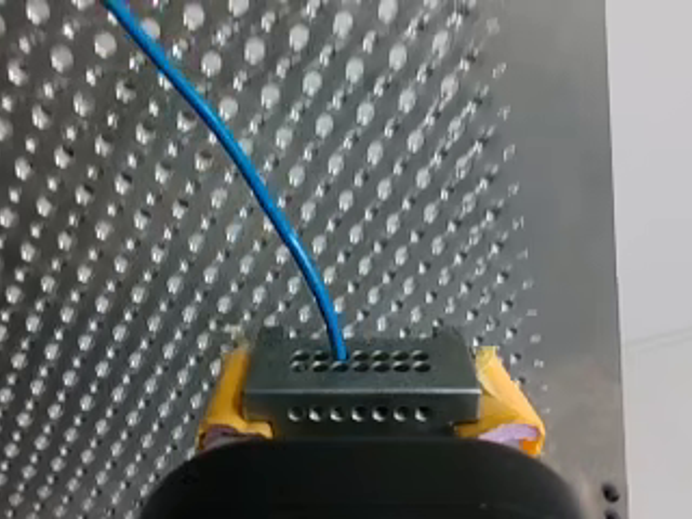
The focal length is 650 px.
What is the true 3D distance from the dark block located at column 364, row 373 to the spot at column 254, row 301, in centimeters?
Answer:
24.6
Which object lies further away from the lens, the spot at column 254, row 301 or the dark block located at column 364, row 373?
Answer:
spot at column 254, row 301
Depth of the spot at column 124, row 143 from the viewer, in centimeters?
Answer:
30.5
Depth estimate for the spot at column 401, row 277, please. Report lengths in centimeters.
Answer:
35.4
